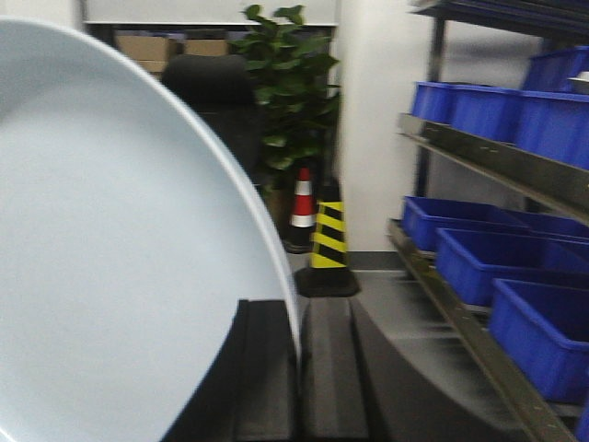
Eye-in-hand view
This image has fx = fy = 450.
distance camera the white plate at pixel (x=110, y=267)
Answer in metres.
0.150 m from the camera.
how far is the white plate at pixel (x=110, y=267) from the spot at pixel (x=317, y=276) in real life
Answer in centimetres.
It's about 223.7 cm.
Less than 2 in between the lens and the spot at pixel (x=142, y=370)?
No
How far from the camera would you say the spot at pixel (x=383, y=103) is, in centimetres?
Approximately 240.8 cm.
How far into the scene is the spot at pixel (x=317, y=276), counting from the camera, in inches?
Close to 92.6 in.
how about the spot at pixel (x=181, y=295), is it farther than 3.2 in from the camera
Yes
